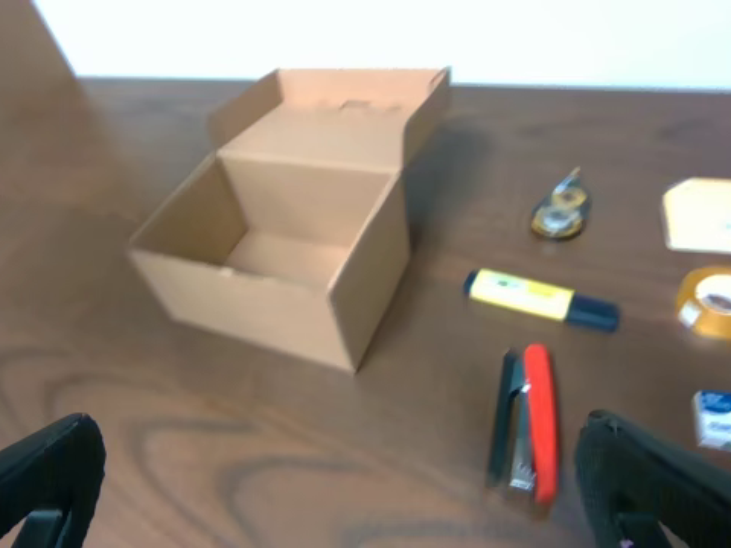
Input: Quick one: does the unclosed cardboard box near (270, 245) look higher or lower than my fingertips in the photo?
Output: Higher
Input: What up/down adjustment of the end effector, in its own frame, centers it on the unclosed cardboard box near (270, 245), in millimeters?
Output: 120 millimeters down
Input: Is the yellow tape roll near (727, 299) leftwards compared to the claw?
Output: No
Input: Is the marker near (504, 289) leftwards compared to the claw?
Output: No
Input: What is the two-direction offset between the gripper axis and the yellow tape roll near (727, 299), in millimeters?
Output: 282 millimeters right; 93 millimeters down
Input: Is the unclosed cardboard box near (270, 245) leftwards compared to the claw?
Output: Yes
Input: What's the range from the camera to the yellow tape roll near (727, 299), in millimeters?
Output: Roughly 351 millimeters
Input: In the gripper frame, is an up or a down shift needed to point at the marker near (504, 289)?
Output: Down
